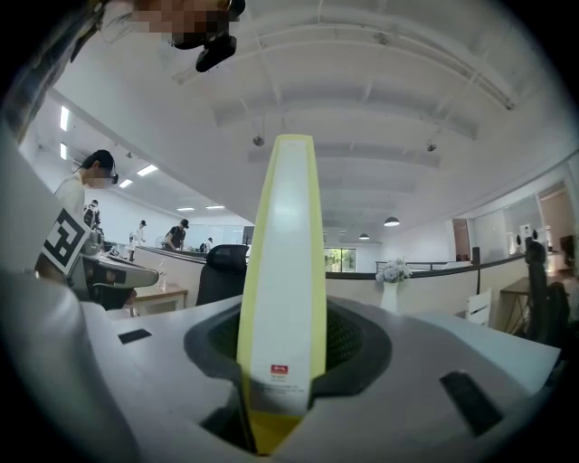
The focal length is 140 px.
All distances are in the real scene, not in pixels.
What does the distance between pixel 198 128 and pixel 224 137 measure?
2.396 feet

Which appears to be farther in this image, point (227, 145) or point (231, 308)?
point (227, 145)

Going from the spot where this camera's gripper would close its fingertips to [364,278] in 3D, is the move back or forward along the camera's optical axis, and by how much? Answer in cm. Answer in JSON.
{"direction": "forward", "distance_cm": 61.4}

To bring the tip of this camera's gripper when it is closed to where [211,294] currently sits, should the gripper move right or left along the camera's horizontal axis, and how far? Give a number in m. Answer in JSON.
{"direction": "left", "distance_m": 0.498}

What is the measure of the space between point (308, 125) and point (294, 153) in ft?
10.208

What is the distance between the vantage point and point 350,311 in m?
0.069

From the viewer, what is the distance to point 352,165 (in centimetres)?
337.5

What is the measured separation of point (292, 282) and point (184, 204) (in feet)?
23.777

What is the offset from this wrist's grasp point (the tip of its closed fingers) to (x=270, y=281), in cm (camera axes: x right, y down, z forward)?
(-0.4, -2.2, -2.9)

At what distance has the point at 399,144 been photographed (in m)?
2.373

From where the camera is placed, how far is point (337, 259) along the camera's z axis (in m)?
6.217

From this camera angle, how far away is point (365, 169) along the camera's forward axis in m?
3.420

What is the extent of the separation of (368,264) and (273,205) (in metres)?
7.171

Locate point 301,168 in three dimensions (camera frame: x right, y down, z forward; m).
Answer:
(0.011, -0.055, 0.119)

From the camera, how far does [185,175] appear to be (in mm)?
2046

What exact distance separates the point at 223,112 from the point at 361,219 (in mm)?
6294

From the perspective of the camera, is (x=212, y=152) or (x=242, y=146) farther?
(x=242, y=146)

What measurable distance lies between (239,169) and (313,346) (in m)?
4.014

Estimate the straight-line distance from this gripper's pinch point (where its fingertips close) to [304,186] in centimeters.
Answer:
9.1

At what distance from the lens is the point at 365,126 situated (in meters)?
2.196

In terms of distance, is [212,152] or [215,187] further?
[215,187]

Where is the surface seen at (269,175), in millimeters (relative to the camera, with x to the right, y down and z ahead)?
(-18, -47, 116)

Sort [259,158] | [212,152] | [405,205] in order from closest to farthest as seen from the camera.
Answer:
[212,152], [259,158], [405,205]

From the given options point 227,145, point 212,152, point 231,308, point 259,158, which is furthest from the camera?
point 259,158

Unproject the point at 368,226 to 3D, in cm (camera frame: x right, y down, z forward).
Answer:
(375.3, -11.2, 596.7)

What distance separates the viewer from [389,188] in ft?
12.910

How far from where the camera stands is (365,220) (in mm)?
5880
